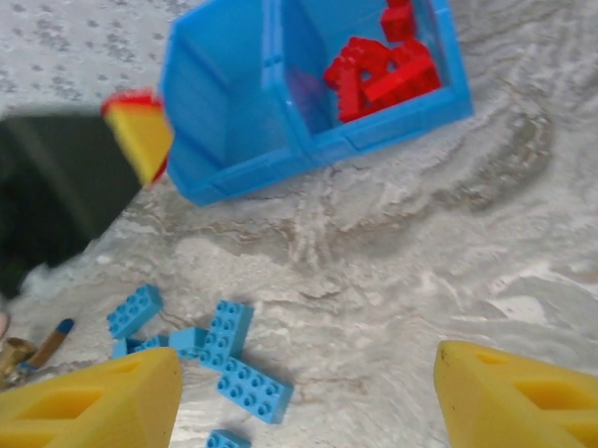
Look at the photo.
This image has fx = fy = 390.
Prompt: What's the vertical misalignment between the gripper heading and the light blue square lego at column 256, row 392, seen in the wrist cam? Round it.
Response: Down by 20 centimeters.

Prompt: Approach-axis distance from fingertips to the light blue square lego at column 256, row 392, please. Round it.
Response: 16 centimeters.

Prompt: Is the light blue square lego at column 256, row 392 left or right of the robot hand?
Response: Left.

